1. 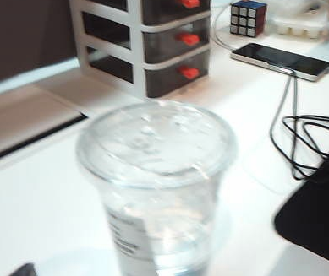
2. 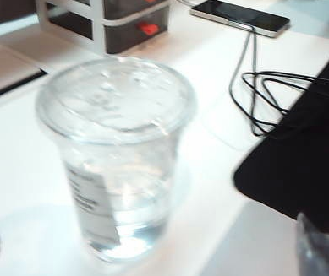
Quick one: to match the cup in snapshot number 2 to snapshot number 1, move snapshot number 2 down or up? Down
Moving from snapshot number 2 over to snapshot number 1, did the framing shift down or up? Up
